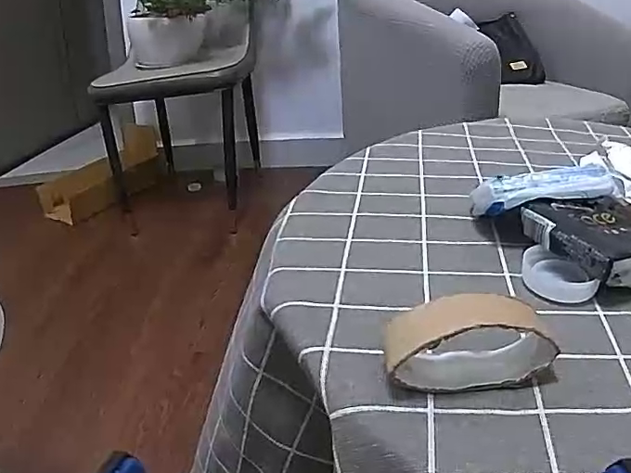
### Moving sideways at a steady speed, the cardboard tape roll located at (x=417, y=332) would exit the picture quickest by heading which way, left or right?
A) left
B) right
B) right

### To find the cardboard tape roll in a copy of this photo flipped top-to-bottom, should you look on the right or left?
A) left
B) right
B) right

